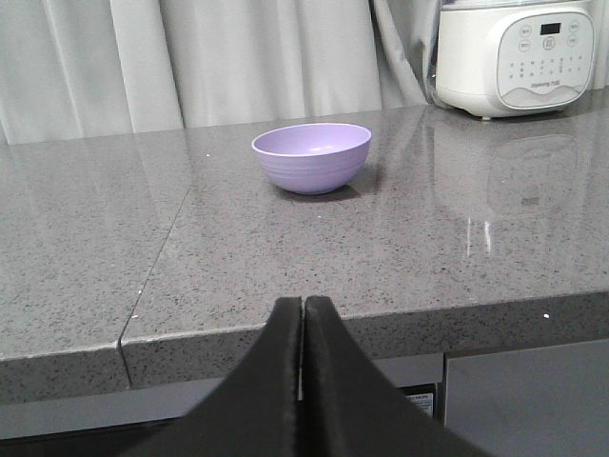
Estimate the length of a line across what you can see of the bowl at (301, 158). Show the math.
Actual size: about 11.3 cm
Edge pixels: (258, 158), (365, 158)
Apparent size = 365 - 258 = 107 px
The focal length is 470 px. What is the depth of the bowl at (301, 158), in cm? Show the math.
Distance = focal length * actual size / apparent size = 470 * 11.3 / 107 = 49.6 cm
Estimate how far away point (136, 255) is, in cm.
42.8
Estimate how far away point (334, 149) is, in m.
0.579
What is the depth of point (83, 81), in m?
0.855
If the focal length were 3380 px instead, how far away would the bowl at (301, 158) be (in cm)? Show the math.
Distance = focal length * actual size / apparent size = 3380 * 11.3 / 107 = 357.0 cm
